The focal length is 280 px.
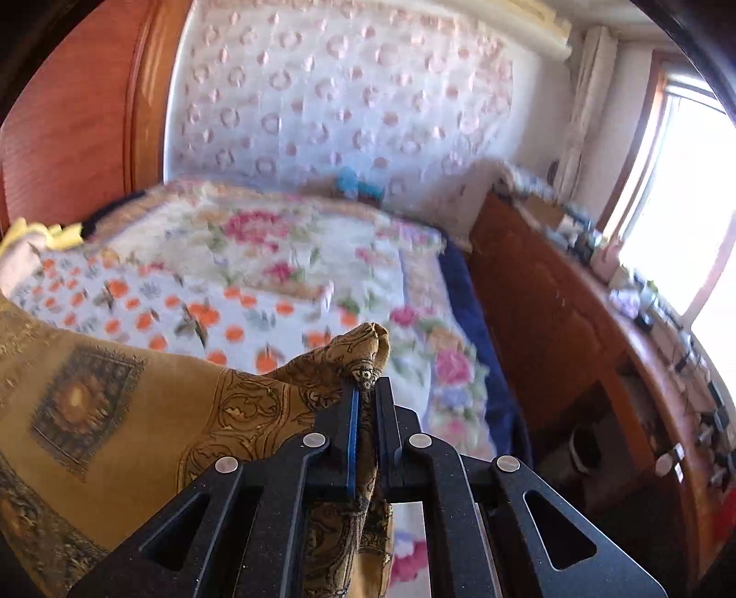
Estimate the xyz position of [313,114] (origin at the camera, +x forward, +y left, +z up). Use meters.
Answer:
(1.469, 0.331, 1.258)

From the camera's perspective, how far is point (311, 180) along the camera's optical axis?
5.756 feet

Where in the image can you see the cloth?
(137,413)

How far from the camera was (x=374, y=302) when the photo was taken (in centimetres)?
72.9

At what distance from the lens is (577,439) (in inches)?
31.77

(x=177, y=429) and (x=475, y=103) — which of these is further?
(x=475, y=103)

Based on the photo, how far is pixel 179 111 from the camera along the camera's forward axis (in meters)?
1.311

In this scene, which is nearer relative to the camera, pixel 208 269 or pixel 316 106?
pixel 208 269

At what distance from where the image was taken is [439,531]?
0.046 meters

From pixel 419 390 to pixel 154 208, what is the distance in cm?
102.5

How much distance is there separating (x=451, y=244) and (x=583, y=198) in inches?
41.99

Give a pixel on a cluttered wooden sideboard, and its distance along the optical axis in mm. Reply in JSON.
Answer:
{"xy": [574, 322], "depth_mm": 951}

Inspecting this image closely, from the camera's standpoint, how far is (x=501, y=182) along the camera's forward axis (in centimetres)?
165.3

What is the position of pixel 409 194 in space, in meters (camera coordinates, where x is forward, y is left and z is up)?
(1.797, -0.289, 0.806)

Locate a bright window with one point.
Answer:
(681, 230)

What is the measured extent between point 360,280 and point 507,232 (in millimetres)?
1187

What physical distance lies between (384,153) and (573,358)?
158.4 cm

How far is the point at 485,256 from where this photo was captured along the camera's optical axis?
5.603 feet

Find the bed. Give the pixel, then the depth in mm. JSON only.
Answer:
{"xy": [257, 276], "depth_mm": 682}

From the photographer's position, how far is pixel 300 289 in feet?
2.254

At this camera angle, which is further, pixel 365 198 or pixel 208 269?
pixel 365 198
